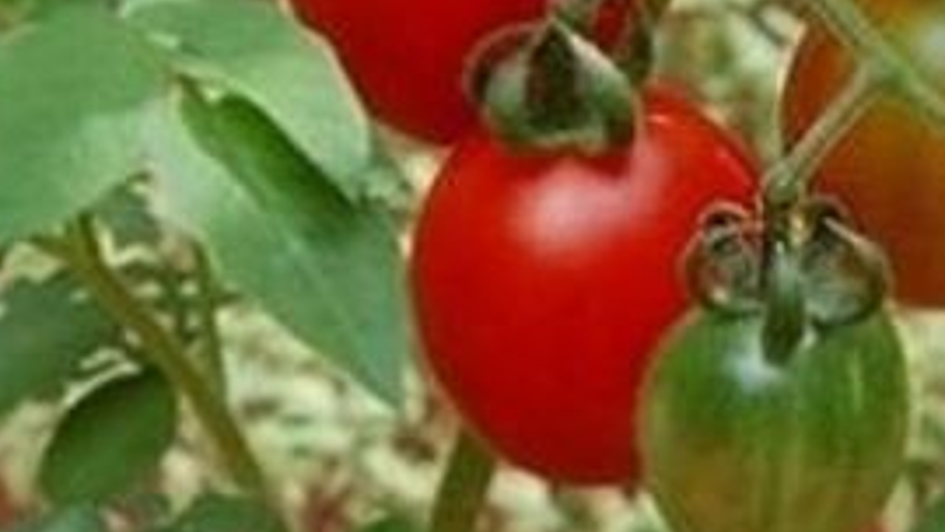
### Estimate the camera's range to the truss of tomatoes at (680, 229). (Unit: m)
Approx. 0.411 m

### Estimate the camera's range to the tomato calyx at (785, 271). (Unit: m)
Approx. 0.388 m

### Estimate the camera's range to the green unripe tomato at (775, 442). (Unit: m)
Approx. 0.391 m

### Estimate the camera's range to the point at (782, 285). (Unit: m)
Approx. 0.388 m

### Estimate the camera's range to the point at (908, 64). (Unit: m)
Approx. 0.402 m

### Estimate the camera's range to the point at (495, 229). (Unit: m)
Approx. 0.409 m

